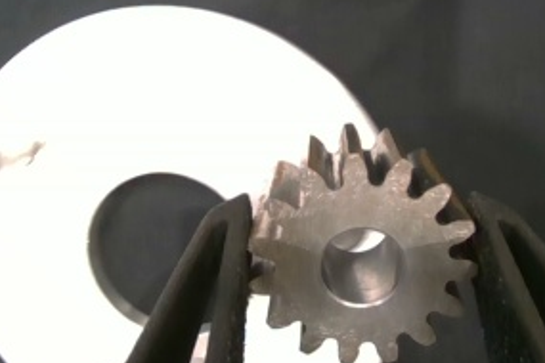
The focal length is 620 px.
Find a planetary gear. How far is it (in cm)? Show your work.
Location: (362, 266)
Edges: (273, 178), (427, 316)
Apparent size = √((427 − 273)² + (316 − 178)²) = 207 px
Physical size ≈ 3.7 cm
Distance = focal length × physical size / apparent size = 620 × 3.7 / 207 = 11.1 cm
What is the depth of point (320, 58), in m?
0.16
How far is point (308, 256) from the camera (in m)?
0.11
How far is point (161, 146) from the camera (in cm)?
16.6
